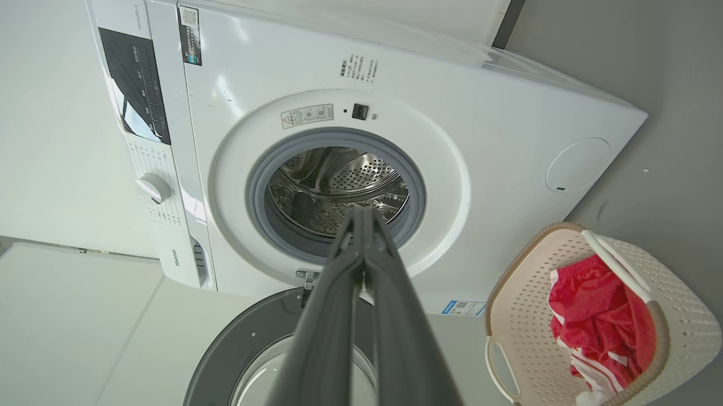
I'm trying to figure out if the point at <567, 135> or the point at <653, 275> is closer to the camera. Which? point at <653, 275>
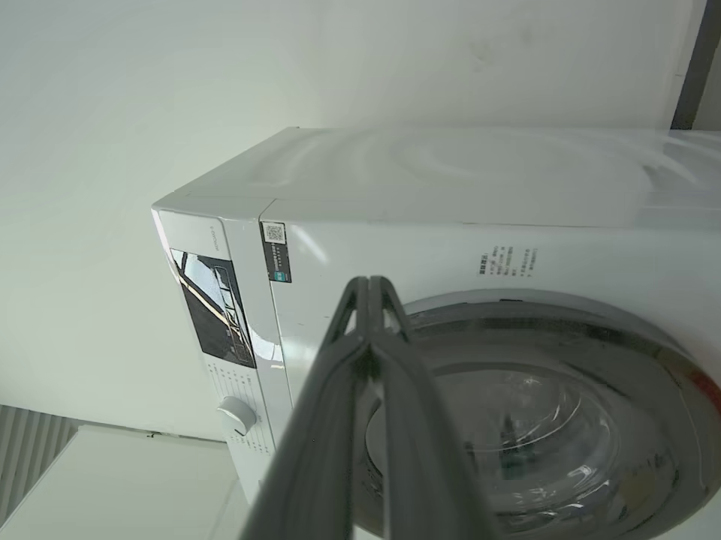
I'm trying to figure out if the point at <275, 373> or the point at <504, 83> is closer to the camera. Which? point at <275, 373>
